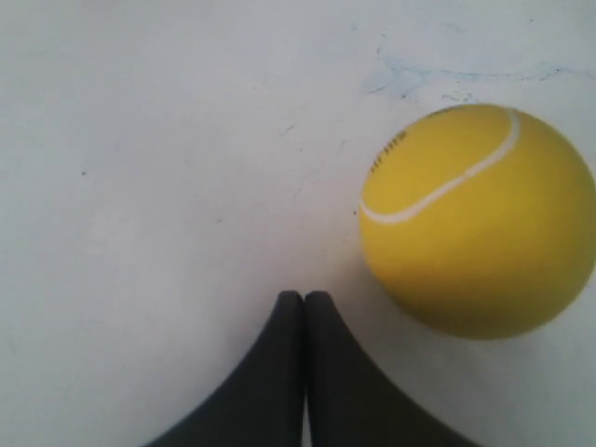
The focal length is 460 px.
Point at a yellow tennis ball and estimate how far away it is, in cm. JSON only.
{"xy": [479, 200], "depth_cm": 9.9}
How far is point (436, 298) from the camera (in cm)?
10.9
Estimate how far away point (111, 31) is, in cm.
16.3
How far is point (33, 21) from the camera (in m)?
0.159
